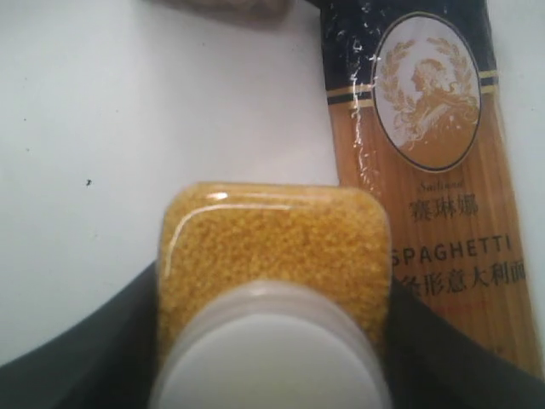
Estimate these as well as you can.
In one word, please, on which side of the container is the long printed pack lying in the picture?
Right
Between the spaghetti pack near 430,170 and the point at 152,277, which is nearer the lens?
point at 152,277
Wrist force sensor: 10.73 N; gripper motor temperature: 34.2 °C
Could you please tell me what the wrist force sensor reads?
The wrist force sensor reads 10.73 N.
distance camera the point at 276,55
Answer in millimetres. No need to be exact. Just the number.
244
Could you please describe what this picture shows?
A container of golden-brown granules with a white, rounded end towards the camera is seen between blurry dark gripper fingers, with a pack of spaghetti lying on a white surface nearby.
